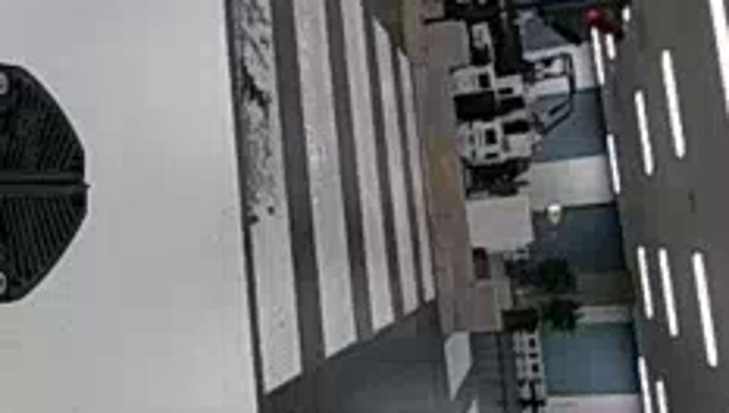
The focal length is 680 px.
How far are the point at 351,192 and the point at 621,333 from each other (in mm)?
12072

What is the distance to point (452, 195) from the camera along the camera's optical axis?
23.810 ft

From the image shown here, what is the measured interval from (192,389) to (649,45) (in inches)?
380.63

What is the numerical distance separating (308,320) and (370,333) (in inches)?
42.42

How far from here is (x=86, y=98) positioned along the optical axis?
0.422 m

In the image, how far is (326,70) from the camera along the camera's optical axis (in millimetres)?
3708

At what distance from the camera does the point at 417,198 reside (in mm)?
6098

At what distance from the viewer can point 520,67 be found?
10.198 metres

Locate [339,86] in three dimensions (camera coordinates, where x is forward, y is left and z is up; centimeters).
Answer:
(397.3, 15.9, 70.9)

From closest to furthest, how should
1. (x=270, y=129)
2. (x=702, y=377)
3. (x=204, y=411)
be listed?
1. (x=204, y=411)
2. (x=270, y=129)
3. (x=702, y=377)

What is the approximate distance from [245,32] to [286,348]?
1276 millimetres

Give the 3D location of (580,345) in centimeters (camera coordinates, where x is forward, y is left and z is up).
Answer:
(1476.6, -441.9, -288.2)

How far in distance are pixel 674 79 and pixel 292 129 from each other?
6.433 meters

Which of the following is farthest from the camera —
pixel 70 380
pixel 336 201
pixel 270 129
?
pixel 336 201

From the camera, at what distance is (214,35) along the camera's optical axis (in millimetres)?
615

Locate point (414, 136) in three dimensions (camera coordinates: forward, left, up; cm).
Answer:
(637.0, -44.0, 65.8)

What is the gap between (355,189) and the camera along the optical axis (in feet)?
13.211

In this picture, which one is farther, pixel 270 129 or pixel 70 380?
pixel 270 129

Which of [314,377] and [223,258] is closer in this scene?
[223,258]

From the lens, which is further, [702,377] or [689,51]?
[702,377]

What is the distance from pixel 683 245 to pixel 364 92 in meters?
5.913

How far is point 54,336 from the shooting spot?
14.55 inches

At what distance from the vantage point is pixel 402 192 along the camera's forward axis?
538.0cm
